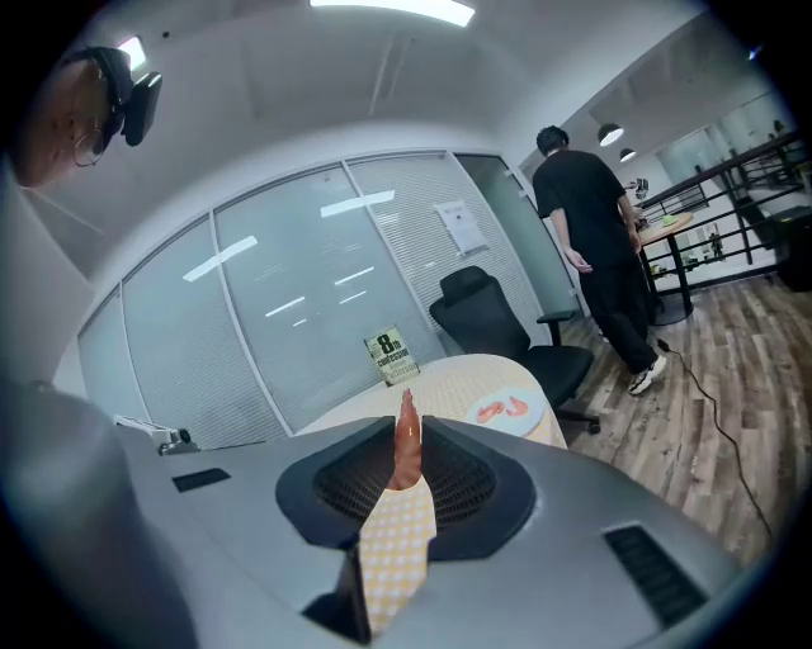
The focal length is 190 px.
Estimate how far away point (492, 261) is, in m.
1.515
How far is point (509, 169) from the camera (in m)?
1.868
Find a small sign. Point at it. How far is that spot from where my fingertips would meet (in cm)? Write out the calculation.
Where the fingertips would meet: at (395, 414), depth ≈ 10.7 cm
Small sign: at (393, 359), depth ≈ 85.0 cm
Ahead = object depth - fingertip depth = 85.0 - 10.7 = 74.3 cm
Right of the fingertips ≈ -5.3 cm
Down from the fingertips ≈ 10.6 cm
Total distance = √(ahead² + right² + down²) = √(74.3² + (-5.3)² + 10.6²) = 75.2 cm
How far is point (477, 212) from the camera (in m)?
1.545
